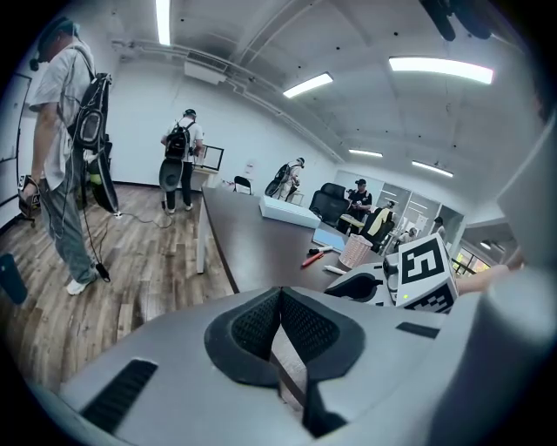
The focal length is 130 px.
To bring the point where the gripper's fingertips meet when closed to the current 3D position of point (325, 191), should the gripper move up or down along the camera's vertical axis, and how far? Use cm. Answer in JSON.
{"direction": "up", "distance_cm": 48.6}

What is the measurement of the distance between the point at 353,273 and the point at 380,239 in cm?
224.3

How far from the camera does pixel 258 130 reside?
10.645ft

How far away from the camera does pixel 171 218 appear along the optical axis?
1.682 metres

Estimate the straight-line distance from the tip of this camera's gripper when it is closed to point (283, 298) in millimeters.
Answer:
15

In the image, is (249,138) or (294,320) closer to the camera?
(294,320)

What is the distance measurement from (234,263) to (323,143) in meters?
5.151

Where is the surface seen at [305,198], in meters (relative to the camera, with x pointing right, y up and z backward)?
(1.018, 0.983, -5.152)

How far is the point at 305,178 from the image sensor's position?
4787 millimetres

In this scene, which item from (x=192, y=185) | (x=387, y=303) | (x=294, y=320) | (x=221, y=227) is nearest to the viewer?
(x=294, y=320)

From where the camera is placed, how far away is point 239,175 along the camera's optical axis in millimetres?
3541

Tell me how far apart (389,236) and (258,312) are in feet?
14.922

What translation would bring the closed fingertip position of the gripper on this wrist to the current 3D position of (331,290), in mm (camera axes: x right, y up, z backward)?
(86, -71, -106)

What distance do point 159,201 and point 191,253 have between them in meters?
1.721

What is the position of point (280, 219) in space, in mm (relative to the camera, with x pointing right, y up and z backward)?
(5, 18, -661)

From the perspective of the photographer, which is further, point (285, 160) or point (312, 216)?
point (285, 160)

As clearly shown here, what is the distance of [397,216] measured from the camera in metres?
3.604

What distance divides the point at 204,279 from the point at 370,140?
6034mm

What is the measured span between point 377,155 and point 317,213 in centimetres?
397.5

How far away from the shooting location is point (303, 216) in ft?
2.259

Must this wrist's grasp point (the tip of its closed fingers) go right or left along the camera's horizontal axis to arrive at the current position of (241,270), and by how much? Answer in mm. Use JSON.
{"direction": "left", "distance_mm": 85}

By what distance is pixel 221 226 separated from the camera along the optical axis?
1.300 feet

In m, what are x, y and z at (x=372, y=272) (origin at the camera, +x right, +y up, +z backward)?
(0.156, -0.084, -0.188)

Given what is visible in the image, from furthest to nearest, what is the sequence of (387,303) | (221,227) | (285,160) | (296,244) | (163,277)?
(285,160), (163,277), (296,244), (221,227), (387,303)

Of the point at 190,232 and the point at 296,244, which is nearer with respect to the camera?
the point at 296,244

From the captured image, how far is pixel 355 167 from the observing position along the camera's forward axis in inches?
190.41

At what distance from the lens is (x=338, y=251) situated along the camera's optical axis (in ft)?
1.664
